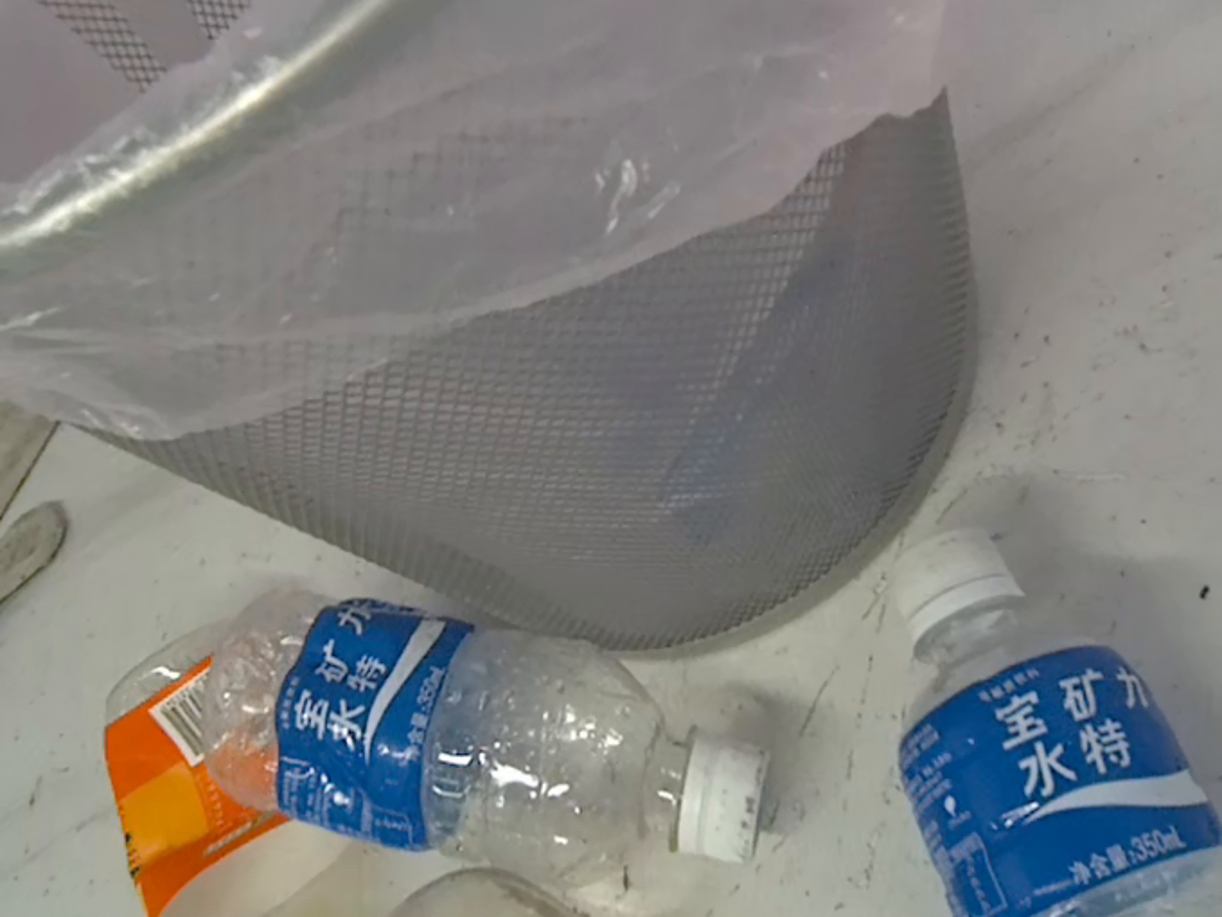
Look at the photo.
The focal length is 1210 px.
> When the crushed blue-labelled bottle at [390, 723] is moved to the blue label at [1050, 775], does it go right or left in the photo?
Right
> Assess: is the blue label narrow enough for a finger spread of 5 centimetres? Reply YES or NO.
NO
